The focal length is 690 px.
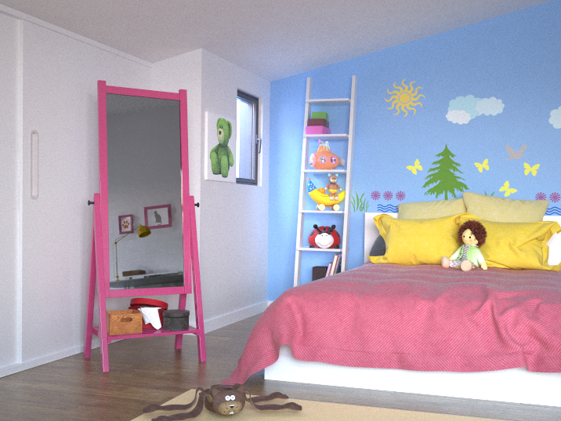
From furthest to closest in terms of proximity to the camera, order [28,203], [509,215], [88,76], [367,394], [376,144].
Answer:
[376,144] → [509,215] → [88,76] → [28,203] → [367,394]

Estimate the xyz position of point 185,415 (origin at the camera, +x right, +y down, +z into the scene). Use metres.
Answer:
(-0.36, 0.77, 2.62)

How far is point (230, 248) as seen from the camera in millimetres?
4957

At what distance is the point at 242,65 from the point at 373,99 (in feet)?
3.44

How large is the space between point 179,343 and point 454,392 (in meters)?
1.71

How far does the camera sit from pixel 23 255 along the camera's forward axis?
3.52 metres

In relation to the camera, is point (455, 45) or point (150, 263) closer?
point (150, 263)

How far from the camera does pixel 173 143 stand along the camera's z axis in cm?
390

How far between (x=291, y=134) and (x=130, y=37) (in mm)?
1807

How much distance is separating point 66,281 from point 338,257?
2010 millimetres

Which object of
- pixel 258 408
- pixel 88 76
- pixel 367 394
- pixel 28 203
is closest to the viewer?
pixel 258 408

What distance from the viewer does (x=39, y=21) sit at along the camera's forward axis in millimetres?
3605

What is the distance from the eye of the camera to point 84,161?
3.98 meters

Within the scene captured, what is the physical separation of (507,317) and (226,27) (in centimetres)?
240

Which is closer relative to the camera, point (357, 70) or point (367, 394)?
point (367, 394)

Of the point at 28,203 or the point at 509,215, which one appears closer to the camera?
the point at 28,203

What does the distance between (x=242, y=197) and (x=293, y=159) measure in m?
0.65

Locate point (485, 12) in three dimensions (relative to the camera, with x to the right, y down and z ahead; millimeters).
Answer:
(1454, -1401, 4888)

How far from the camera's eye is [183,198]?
12.8ft

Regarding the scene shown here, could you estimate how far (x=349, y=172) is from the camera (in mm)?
5201

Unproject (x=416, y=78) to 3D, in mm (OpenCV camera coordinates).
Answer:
(1029, -1001, 5224)

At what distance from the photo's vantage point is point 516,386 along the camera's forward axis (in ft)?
9.66

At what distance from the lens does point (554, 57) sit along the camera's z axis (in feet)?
16.0
